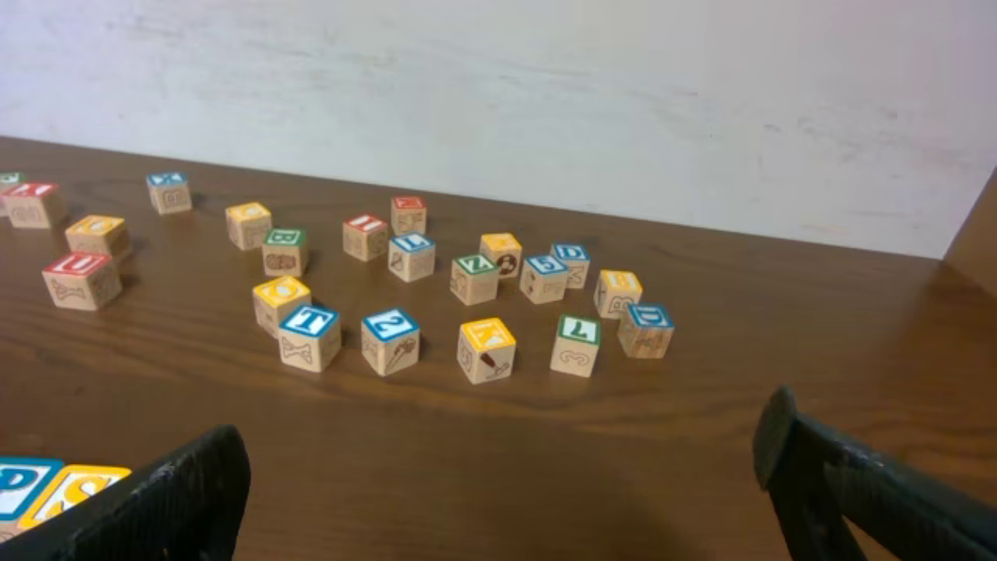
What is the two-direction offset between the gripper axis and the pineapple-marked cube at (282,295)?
Left 149 mm / down 86 mm.
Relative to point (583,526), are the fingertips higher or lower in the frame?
Higher.
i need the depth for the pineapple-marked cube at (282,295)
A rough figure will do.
Roughly 353 mm.
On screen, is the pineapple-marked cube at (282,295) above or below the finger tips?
Above.
